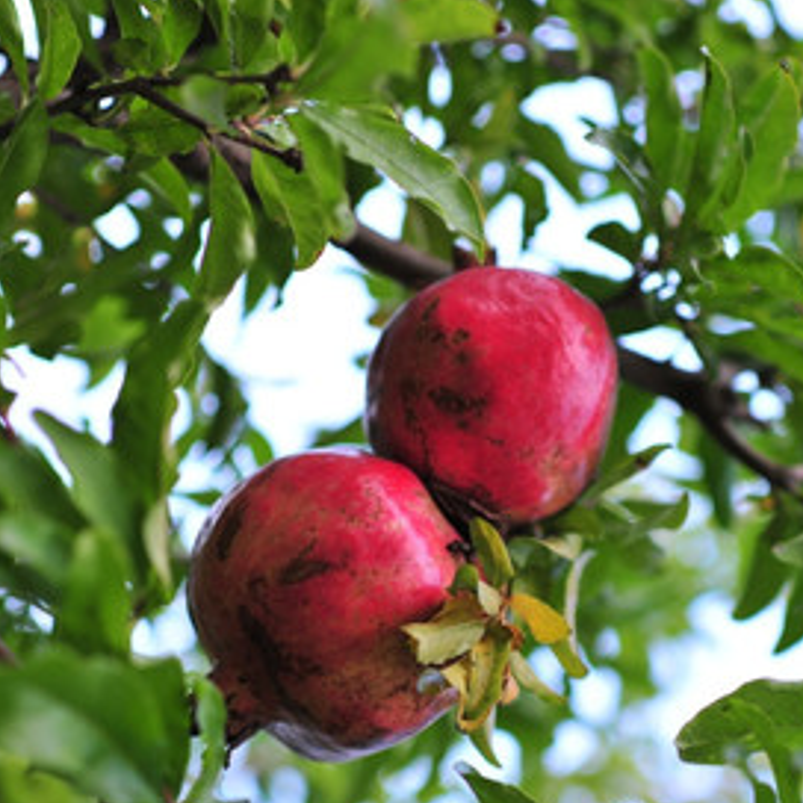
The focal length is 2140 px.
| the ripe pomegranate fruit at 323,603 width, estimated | 8.1 cm |
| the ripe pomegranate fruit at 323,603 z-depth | 56.0 cm |
